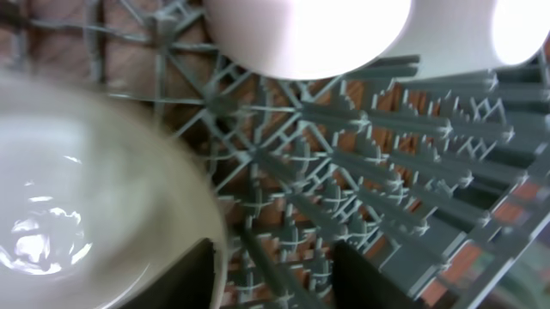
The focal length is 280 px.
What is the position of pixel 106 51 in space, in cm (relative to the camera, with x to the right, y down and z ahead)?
(-10.7, -6.6, 17.8)

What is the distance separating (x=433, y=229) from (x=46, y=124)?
358 mm

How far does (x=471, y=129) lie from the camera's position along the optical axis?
0.238m

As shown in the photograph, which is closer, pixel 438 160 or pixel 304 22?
pixel 304 22

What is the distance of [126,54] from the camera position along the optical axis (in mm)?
182

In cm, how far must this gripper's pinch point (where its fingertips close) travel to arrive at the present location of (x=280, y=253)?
17.6

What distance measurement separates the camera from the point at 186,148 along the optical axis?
0.206 meters

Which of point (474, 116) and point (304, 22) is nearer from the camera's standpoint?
point (304, 22)

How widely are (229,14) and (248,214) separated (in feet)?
0.512

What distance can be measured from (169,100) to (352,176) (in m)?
0.178

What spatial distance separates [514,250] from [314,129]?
218 millimetres

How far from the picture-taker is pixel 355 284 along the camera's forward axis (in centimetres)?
7.0

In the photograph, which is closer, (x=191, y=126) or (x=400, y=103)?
(x=191, y=126)

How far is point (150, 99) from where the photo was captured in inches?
7.53

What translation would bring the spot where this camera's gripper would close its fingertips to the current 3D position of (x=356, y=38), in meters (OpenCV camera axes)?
(0.039, -0.088, 0.033)

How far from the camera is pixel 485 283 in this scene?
0.821ft

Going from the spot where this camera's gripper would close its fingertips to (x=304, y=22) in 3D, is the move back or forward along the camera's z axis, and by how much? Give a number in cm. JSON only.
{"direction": "forward", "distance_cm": 2.6}

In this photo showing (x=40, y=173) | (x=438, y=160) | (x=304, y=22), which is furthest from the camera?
(x=438, y=160)

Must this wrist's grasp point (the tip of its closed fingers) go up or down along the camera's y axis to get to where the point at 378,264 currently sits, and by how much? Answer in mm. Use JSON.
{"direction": "down", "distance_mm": 91}

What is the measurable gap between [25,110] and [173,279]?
0.484 feet

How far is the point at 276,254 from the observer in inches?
10.23

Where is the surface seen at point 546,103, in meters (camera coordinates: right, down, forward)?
(0.276, -0.050, 0.278)

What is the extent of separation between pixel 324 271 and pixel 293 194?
0.099m

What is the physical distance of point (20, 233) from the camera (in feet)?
0.523

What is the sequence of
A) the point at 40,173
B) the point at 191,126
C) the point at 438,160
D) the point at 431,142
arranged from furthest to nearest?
1. the point at 431,142
2. the point at 438,160
3. the point at 191,126
4. the point at 40,173

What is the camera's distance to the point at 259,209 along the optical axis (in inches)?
9.46

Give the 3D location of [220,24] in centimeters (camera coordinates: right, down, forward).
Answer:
(-2.6, -6.5, 13.9)
